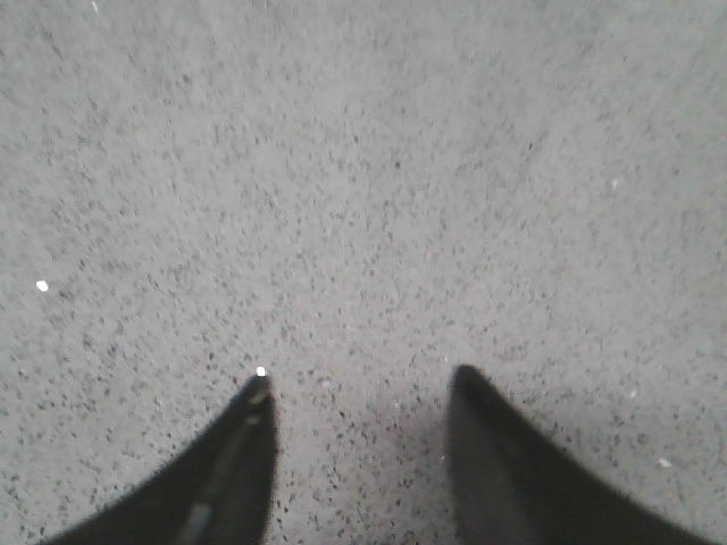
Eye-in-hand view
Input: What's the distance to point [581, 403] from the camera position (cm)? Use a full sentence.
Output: The distance between the lens and point [581, 403] is 24.0 cm.
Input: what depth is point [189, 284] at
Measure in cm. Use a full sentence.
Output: Point [189, 284] has a depth from the camera of 25.5 cm.
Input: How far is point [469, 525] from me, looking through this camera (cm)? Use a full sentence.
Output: Point [469, 525] lies at roughly 9.9 cm from the camera.
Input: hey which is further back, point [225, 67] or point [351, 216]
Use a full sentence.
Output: Of the pair point [225, 67] and point [351, 216], the one farther out is point [225, 67].
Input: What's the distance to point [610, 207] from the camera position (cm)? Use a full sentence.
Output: The photo places point [610, 207] at a depth of 28.8 cm.
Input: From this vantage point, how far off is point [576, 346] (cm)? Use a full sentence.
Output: Relative to the camera, point [576, 346] sits at a depth of 25.1 cm.
